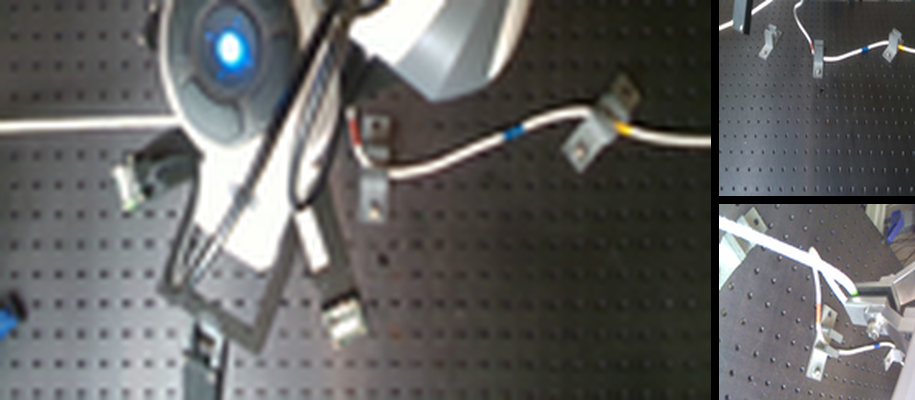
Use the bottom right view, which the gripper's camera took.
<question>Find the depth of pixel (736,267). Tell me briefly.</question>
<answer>Relative to the camera, pixel (736,267) sits at a depth of 18.6 cm.</answer>
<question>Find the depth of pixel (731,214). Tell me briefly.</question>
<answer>Relative to the camera, pixel (731,214) sits at a depth of 18.1 cm.</answer>
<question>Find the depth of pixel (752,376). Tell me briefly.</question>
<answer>Relative to the camera, pixel (752,376) sits at a depth of 20.0 cm.</answer>
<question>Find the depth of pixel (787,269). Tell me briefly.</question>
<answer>Relative to the camera, pixel (787,269) sits at a depth of 23.0 cm.</answer>
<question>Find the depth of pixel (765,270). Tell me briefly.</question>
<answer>Relative to the camera, pixel (765,270) sits at a depth of 21.1 cm.</answer>
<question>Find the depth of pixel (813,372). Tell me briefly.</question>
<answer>Relative to the camera, pixel (813,372) sits at a depth of 25.6 cm.</answer>
